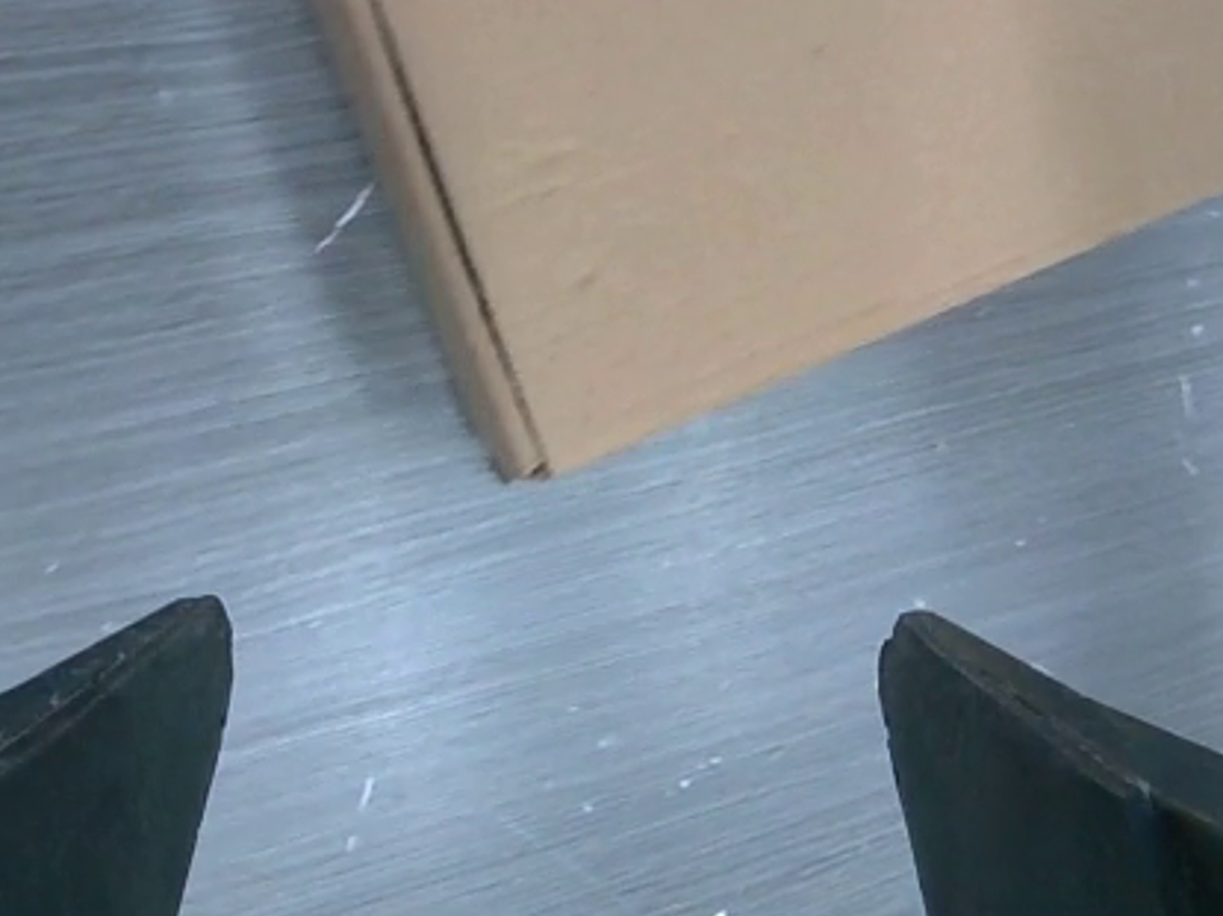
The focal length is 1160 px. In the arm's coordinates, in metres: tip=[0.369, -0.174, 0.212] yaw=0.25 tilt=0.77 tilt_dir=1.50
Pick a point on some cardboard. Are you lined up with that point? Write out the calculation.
Cardboard: at (741, 69)
Spot straight below the gripper: (352, 437)
Gap right in the image ≈ 0.090 m
Gap up in the image ≈ 0.098 m
Image right, in the arm's axes = (cos(yaw), sin(yaw)) = (cos(0.25), sin(0.25)) = (0.969, 0.247)
Image up, in the arm's axes = (-sin(yaw), cos(yaw)) = (-0.247, 0.969)
Move = gap right * image right + gap up * image up = 0.090 * (0.969, 0.247) + 0.098 * (-0.247, 0.969) = (0.063, 0.117) m
Goal = tip + move = (0.369, -0.174) + (0.063, 0.117) = (0.432, -0.057) m
Distance to move = sqrt(0.063^2 + 0.117^2) = 0.133 m
Lined up (within 0.02 m)? 0.133 >= 0.02, so no
